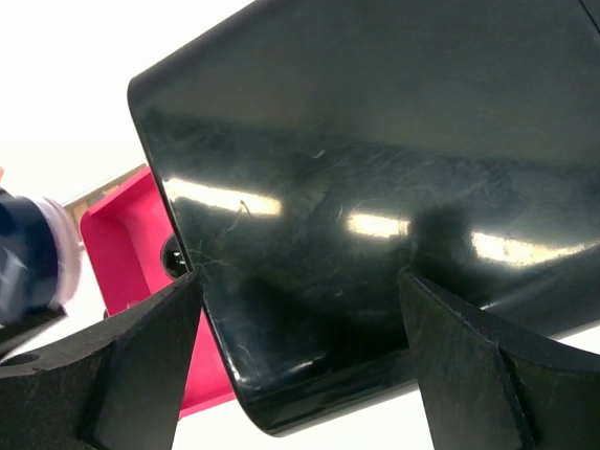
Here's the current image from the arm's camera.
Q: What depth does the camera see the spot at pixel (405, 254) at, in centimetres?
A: About 15.5 centimetres
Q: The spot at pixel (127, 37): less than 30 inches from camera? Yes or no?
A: Yes
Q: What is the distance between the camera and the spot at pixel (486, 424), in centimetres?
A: About 8.2 centimetres
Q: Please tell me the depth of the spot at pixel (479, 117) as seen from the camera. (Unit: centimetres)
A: About 14.8 centimetres
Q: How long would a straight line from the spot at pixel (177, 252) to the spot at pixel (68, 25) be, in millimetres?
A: About 372 millimetres
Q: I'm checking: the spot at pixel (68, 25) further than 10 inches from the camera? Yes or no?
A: Yes
